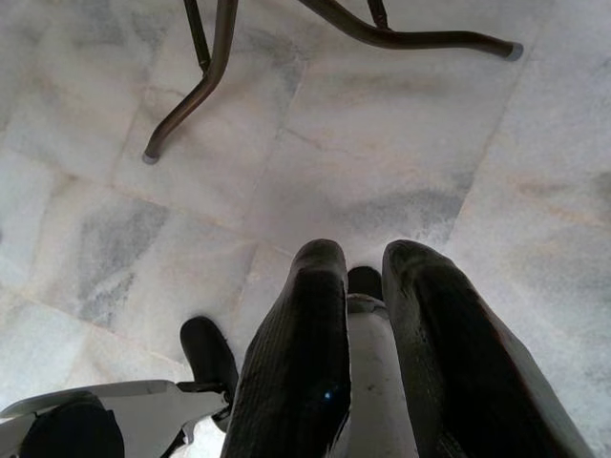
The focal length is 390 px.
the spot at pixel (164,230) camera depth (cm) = 70.1
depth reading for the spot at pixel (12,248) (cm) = 76.8
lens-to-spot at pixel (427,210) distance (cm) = 61.9
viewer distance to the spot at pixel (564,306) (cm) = 57.3
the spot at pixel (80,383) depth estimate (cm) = 70.5
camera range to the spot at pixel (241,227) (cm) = 67.3
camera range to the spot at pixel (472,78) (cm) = 62.6
